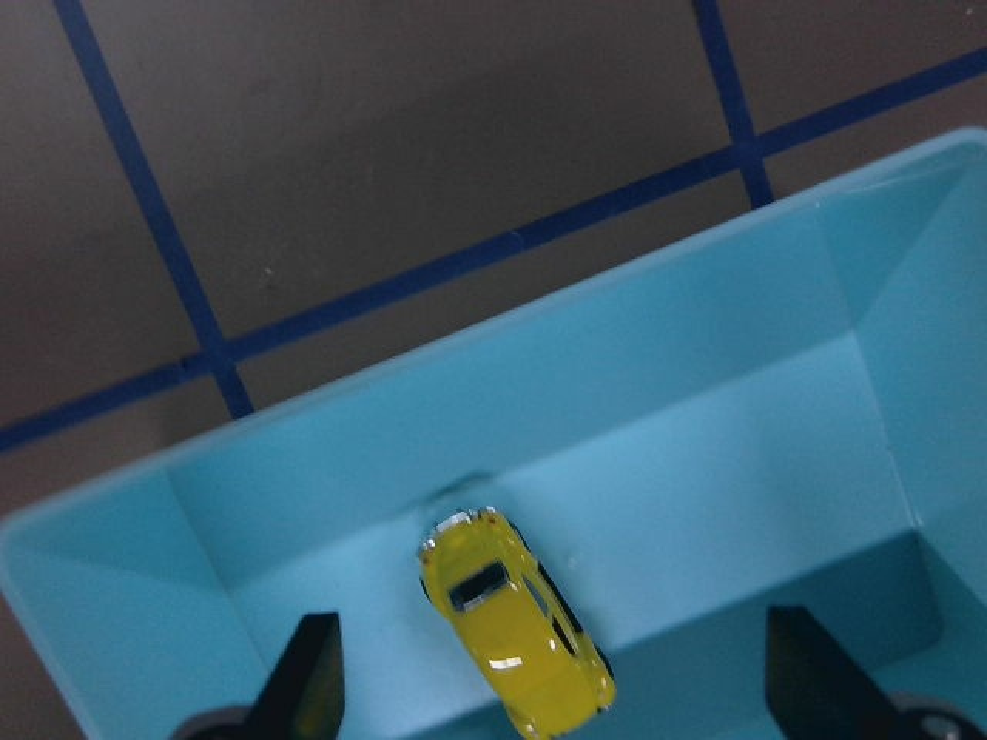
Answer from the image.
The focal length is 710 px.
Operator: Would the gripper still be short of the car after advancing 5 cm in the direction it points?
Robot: yes
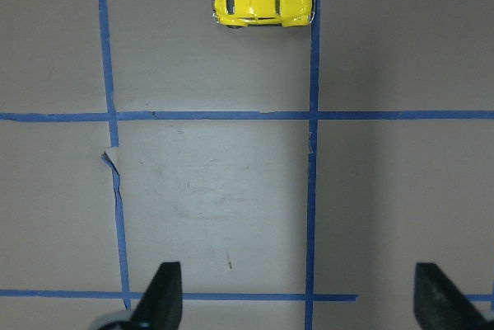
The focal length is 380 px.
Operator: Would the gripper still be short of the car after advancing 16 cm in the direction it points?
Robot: yes
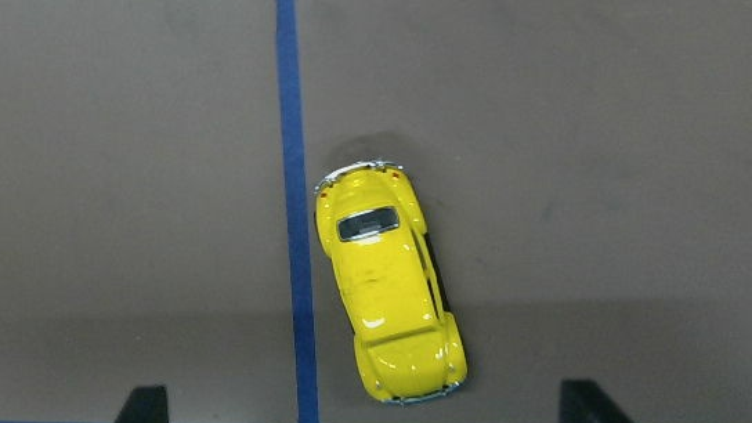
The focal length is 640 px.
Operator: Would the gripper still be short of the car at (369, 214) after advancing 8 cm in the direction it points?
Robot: yes
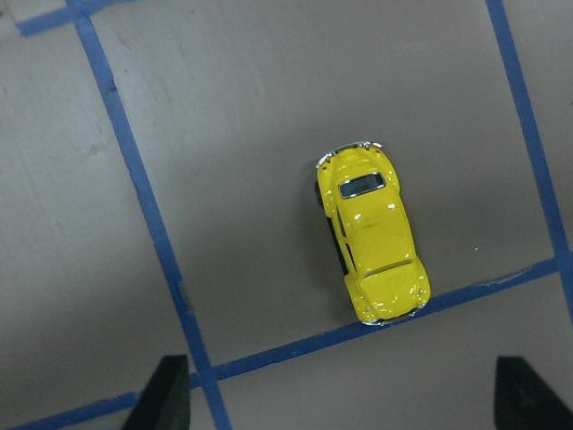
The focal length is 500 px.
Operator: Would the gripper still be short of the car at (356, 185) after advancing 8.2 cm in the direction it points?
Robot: yes
